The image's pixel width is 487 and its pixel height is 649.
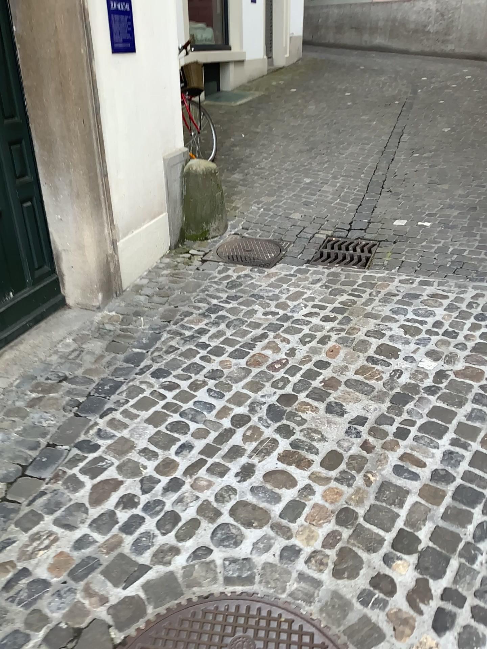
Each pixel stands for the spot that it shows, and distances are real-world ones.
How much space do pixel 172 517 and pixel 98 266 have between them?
5.78ft

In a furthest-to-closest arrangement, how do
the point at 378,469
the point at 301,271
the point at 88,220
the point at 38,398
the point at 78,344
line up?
1. the point at 301,271
2. the point at 88,220
3. the point at 78,344
4. the point at 38,398
5. the point at 378,469

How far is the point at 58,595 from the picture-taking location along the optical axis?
5.10ft

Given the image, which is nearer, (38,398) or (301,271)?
(38,398)

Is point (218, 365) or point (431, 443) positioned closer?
point (431, 443)

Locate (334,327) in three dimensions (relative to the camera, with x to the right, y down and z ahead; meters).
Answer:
(0.50, 0.05, 2.88)

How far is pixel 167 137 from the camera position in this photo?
357 centimetres

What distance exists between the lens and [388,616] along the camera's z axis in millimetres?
1469

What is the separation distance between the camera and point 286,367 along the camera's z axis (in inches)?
101

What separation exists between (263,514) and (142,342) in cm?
133

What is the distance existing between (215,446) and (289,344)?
0.82 meters

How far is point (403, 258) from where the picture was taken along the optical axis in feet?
12.0

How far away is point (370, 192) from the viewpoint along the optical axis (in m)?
4.78

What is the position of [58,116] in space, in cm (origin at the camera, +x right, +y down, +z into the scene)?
(-93, -102, 273)

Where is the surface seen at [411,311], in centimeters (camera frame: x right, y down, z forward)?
(94, -3, 299)

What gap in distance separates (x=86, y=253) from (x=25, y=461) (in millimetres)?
1364

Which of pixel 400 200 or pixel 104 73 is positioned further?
pixel 400 200

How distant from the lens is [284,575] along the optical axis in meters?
1.59

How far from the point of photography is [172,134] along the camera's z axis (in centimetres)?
360

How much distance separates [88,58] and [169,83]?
33.1 inches

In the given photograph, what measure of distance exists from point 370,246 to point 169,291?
1504 mm

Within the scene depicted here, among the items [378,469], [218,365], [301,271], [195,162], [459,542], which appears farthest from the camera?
[195,162]

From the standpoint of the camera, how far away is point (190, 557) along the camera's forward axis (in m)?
1.66
